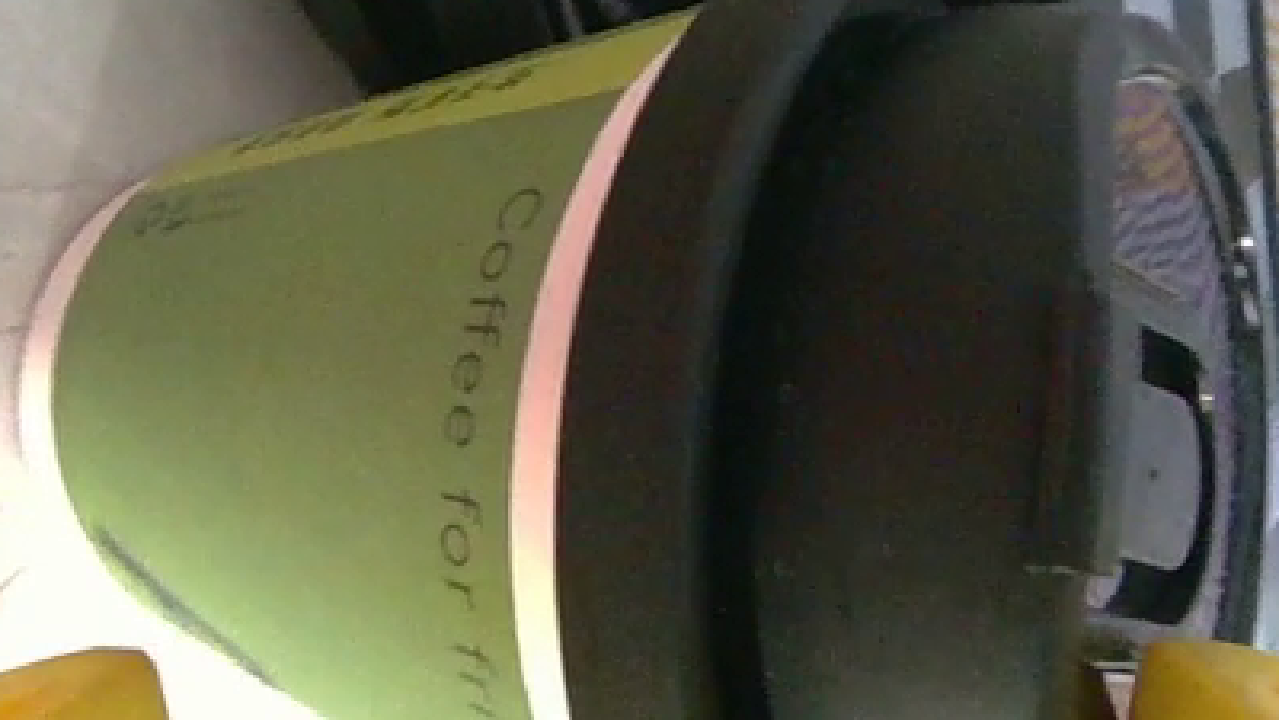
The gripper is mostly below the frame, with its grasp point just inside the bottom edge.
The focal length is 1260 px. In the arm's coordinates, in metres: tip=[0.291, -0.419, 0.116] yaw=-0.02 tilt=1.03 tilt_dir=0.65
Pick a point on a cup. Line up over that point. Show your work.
Cup: pixel (362, 427)
Spot straight below the gripper: (641, 713)
Gap right in the image ≈ -0.015 m
Gap up in the image ≈ 0.021 m
Image right, in the arm's axes = (cos(yaw), sin(yaw)) = (cos(-0.02), sin(-0.02)) = (1.000, -0.020)
Image up, in the arm's axes = (-sin(yaw), cos(yaw)) = (0.020, 1.000)
Move = gap right × image right + gap up × image up = -0.015 × (1.000, -0.020) + 0.021 × (0.020, 1.000) = (-0.015, 0.021) m
Goal = tip + move = (0.291, -0.419) + (-0.015, 0.021) = (0.276, -0.398) m
Length of the move = √((-0.015)² + 0.021²) = 0.026 m
Lined up before moving (within 0.02 m)? 0.026 ≥ 0.02, so no
